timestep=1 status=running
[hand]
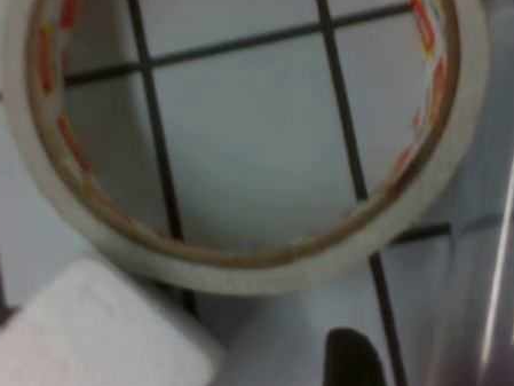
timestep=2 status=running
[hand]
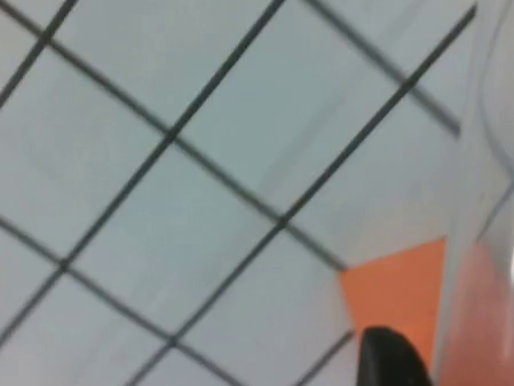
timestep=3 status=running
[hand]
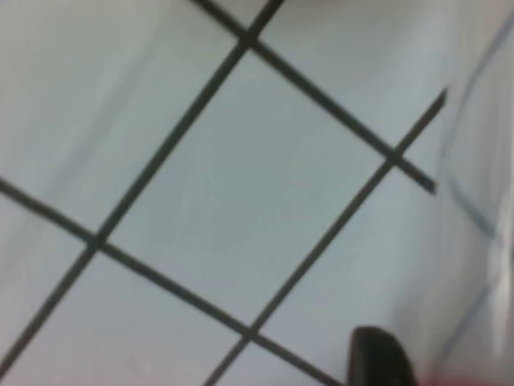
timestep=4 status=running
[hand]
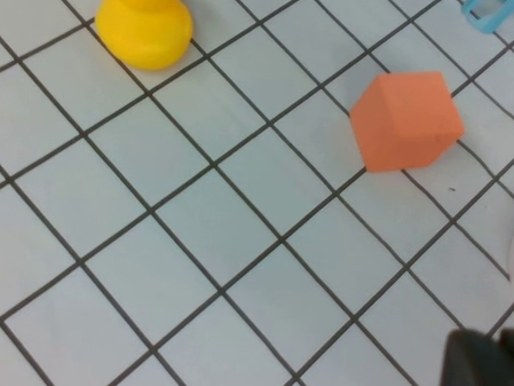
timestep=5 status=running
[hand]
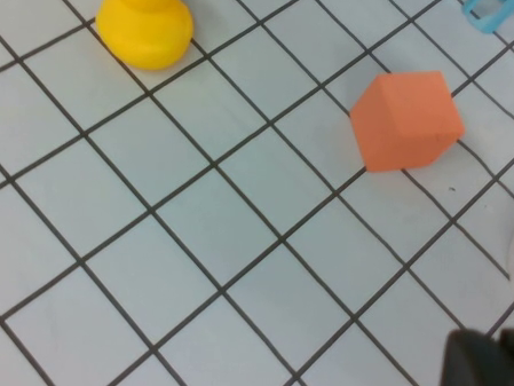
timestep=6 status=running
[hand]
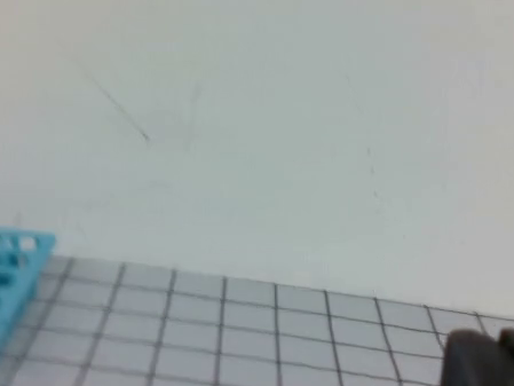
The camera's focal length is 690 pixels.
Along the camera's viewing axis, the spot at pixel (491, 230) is 25 inches out.
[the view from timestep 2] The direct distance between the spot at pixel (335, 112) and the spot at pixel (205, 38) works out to 2 inches.
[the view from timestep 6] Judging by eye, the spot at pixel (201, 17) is 22 inches from the camera.
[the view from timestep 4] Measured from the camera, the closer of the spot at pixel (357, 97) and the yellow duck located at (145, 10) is the yellow duck located at (145, 10).
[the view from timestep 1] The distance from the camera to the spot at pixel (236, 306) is 7 inches.
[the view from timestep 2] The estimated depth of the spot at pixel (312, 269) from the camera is 10 inches.
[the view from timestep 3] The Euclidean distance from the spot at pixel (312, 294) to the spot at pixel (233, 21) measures 3 inches.
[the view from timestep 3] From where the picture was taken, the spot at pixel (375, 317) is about 8 inches away.
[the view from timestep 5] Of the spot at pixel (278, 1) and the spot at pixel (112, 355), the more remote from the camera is the spot at pixel (278, 1).
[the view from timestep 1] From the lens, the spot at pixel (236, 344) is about 7 inches away.
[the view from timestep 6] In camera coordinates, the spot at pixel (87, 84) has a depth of 23 inches.
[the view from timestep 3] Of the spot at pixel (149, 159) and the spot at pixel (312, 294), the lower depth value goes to the spot at pixel (149, 159).
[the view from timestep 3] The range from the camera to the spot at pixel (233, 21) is 6 inches.
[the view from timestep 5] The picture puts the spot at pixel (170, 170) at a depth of 13 inches.
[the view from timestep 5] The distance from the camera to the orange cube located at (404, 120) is 13 inches.
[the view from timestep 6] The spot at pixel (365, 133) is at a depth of 24 inches.
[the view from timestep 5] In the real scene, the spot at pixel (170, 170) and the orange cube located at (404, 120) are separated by 5 inches, point to point.
